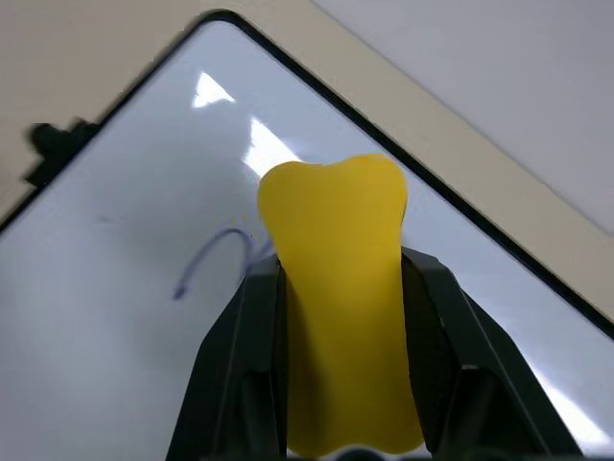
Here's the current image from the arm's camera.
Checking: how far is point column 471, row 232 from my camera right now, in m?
0.136 meters
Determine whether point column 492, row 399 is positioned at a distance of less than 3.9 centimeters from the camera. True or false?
false
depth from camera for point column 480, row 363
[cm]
6.0 centimeters
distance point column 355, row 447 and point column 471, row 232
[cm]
8.2 centimeters
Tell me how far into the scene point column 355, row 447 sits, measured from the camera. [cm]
10.3 centimeters
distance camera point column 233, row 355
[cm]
6.3 centimeters
